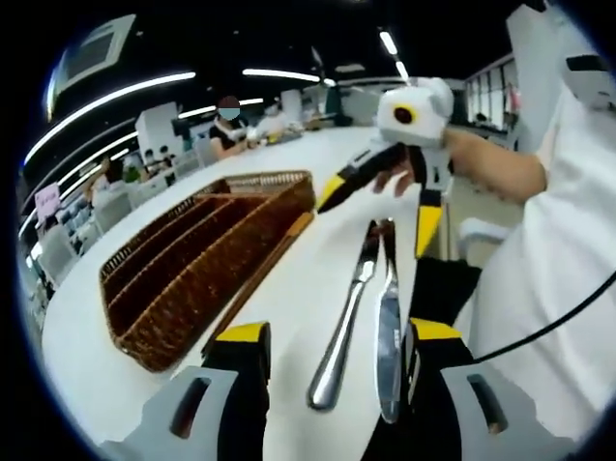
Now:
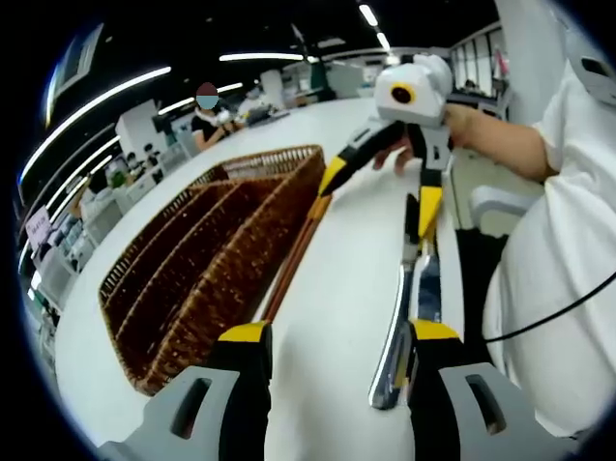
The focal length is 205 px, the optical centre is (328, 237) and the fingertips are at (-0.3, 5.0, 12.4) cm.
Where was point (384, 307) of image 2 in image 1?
[328, 318]
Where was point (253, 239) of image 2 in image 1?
[232, 245]
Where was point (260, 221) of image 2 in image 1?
[240, 232]
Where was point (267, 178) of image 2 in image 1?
[257, 196]
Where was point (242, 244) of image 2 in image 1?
[222, 248]
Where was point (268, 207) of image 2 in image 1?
[248, 221]
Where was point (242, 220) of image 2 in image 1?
[227, 229]
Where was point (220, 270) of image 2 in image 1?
[200, 264]
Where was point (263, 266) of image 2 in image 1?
[238, 269]
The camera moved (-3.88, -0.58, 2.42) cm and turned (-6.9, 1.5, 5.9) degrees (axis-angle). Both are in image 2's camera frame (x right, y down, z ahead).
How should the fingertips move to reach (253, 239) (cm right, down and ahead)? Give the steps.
In image 1: (232, 245)
Lens distortion: too large to triangulate
Depth ~ 16.3 cm
Right of the camera ~ -6.3 cm
Down from the camera ~ 0.2 cm
From the fingertips = (right, down, depth) - fingertips = (-6.3, 0.2, 16.3) - (-0.3, 5.0, 12.4) = (-6.0, -4.8, 3.9) cm
Would the fingertips close on that exact spot? no
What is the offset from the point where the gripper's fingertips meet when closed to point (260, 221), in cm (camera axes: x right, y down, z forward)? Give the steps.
In image 1: (240, 232)
Lens distortion: too large to triangulate
Depth ~ 17.0 cm
Right of the camera ~ -5.9 cm
Down from the camera ~ -1.3 cm
From the fingertips = (right, down, depth) - fingertips = (-5.9, -1.3, 17.0) - (-0.3, 5.0, 12.4) = (-5.6, -6.3, 4.6) cm
Would the fingertips close on that exact spot? no
